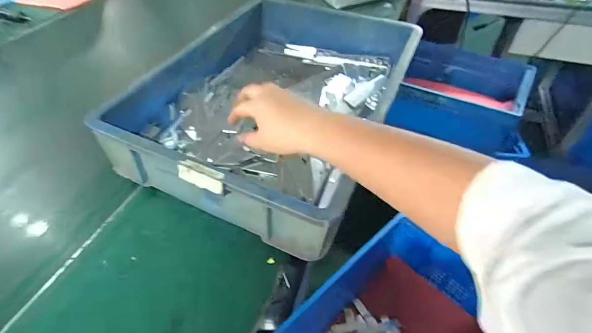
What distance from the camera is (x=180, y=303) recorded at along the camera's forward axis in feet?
1.543

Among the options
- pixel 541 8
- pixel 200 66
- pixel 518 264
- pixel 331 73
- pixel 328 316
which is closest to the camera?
pixel 518 264

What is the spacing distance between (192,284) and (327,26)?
2.357 ft

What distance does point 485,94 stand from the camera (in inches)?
60.73

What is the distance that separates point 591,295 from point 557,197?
0.293 feet

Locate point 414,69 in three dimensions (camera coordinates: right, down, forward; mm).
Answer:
(568, -478, 1734)

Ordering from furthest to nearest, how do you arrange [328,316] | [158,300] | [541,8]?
[541,8]
[328,316]
[158,300]

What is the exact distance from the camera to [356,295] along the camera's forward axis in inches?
48.74

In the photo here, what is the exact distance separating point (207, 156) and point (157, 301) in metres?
0.227

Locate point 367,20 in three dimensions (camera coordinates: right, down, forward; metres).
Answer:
(0.173, -0.363, 0.862)

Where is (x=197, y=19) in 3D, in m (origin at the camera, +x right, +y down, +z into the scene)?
(-0.420, -0.621, 1.395)

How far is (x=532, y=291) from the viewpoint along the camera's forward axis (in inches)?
10.39

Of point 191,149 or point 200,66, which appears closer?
point 191,149

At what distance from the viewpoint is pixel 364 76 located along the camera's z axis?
84.5 cm

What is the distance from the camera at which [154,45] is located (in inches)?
52.44

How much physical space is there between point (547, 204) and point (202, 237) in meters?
0.418

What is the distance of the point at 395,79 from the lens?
65.6 cm

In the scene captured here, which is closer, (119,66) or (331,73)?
(331,73)

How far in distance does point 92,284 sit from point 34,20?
1169mm

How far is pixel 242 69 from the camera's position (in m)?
0.836

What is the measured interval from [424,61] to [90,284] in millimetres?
1639

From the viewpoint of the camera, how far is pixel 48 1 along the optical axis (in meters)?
1.285

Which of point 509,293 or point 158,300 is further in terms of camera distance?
point 158,300
